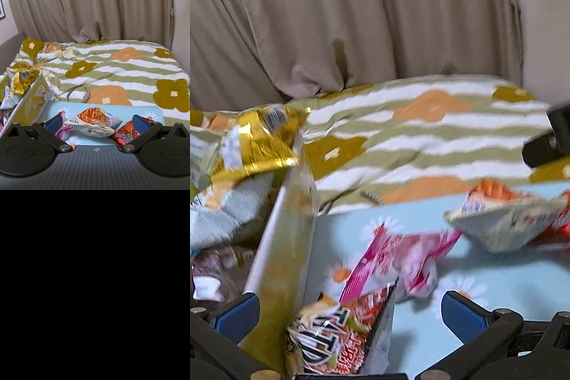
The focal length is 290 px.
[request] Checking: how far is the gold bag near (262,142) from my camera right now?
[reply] 23.0 cm
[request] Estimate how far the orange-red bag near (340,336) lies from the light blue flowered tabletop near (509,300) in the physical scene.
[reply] 17.6 cm
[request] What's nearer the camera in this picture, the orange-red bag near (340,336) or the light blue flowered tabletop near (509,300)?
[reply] The orange-red bag
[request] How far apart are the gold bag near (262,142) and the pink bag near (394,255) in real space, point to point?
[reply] 15.9 cm
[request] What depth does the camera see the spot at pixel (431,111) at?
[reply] 95.5 cm
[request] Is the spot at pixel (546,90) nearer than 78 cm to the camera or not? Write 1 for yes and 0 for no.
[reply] 0
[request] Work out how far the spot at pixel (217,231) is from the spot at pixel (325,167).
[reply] 60.2 cm
